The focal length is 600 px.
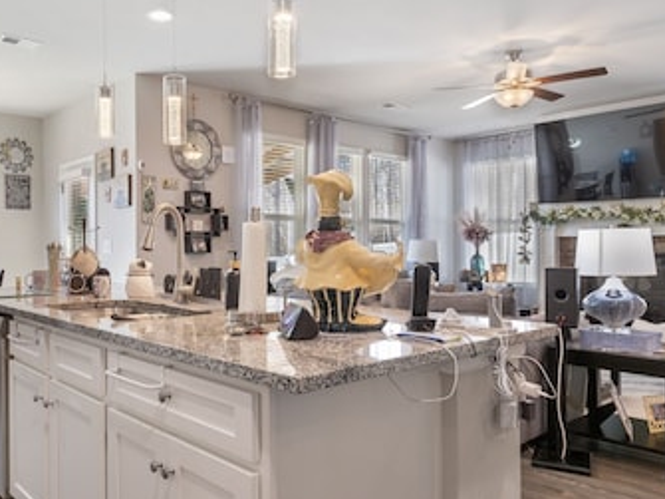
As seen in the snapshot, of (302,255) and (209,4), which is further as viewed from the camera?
(209,4)

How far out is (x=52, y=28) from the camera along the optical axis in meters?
3.95

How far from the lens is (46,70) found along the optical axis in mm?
4865

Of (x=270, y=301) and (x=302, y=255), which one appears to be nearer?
(x=302, y=255)

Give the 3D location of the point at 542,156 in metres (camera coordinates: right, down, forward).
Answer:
(2.33, -1.07, 7.32)

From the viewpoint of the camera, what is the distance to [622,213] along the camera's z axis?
6.86 meters

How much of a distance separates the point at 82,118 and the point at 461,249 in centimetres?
525

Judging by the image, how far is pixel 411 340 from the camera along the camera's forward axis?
1635mm

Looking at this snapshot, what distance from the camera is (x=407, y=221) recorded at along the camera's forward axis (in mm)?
7965

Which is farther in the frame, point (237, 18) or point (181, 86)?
point (237, 18)

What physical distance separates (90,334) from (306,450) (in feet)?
2.83

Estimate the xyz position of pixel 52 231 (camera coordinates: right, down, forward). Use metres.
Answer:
(-3.28, -0.21, 6.61)

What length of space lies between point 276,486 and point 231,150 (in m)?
4.92

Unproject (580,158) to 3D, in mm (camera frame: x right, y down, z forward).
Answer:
(2633, -998, 7063)

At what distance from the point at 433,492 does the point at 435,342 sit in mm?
397

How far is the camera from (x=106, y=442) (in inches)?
67.9

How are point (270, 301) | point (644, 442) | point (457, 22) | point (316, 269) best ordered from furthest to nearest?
point (457, 22)
point (644, 442)
point (270, 301)
point (316, 269)

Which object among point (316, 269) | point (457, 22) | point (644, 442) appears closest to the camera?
point (316, 269)

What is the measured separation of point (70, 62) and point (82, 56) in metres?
0.21

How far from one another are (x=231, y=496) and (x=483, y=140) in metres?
7.70

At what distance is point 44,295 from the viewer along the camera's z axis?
2.96 m

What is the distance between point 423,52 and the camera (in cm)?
488

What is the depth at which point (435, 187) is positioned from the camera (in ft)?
27.9
